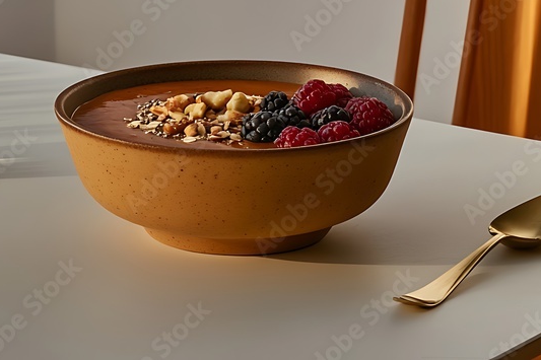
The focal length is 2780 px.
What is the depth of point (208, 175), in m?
1.244
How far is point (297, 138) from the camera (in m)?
1.254
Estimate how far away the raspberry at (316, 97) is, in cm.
129.8
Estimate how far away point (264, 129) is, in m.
1.268
